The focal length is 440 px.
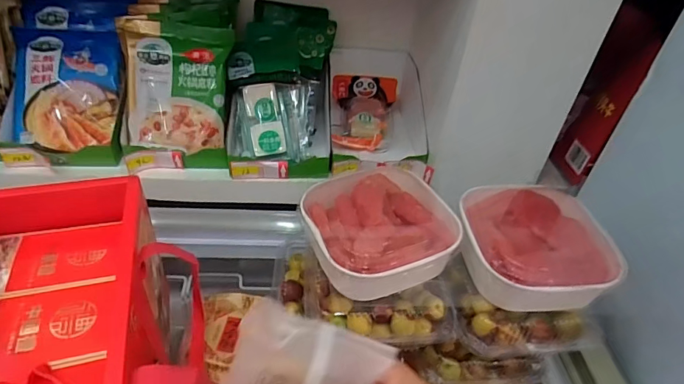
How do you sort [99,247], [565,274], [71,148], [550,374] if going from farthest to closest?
[71,148] → [550,374] → [99,247] → [565,274]

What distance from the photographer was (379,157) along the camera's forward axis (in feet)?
2.70

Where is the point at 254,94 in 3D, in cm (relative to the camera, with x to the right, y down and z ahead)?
(-15.0, -16.8, 74.6)

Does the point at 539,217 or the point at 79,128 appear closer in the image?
the point at 539,217

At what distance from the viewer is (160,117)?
0.73m

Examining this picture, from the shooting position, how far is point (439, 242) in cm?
48.7

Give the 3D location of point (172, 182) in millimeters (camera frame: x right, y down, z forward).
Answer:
(-287, -16, 737)

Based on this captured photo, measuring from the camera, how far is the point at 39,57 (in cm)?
73.0

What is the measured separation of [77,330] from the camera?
17.11 inches

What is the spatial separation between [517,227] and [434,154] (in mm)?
256

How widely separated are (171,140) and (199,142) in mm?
46

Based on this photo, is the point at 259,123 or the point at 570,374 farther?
the point at 259,123

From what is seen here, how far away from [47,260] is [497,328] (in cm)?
51.0

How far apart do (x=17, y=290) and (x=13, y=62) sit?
19.52 inches

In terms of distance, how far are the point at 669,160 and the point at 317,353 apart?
1.516 ft

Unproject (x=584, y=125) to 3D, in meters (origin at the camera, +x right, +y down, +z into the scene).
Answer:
(0.423, -0.116, 0.758)

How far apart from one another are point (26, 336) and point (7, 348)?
1.7 centimetres

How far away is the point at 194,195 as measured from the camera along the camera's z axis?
733 millimetres

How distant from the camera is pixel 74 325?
1.438 feet

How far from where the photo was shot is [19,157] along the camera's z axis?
0.71m

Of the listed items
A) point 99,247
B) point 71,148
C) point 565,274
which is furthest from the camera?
point 71,148

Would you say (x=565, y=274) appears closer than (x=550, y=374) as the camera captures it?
Yes

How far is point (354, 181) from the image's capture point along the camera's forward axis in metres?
0.54
